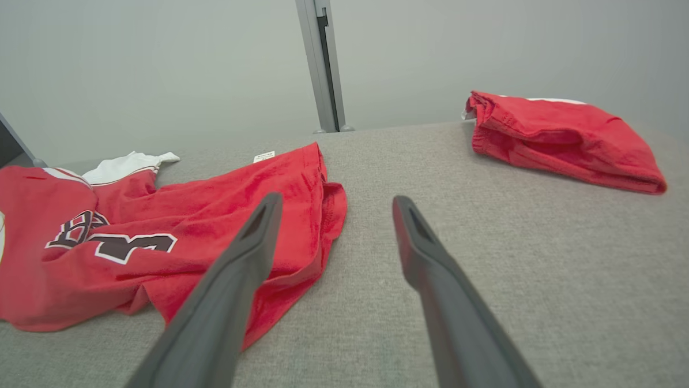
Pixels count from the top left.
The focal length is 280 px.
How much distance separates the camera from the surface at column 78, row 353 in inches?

7 inches

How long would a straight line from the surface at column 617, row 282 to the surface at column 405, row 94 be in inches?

21 inches

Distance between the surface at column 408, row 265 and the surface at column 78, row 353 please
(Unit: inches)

9 inches

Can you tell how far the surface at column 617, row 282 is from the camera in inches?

7 inches

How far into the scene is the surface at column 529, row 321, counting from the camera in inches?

6 inches

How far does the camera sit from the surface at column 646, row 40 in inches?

20 inches

